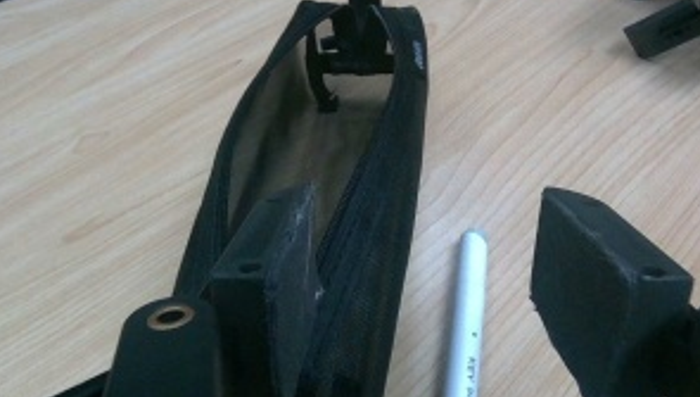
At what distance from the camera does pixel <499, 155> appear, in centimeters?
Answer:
26.9
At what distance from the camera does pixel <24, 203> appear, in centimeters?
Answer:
26.7
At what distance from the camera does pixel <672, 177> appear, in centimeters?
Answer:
25.3
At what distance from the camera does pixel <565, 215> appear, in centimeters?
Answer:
8.9
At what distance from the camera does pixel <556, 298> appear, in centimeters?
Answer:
9.2
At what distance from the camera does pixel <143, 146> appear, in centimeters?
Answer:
28.9
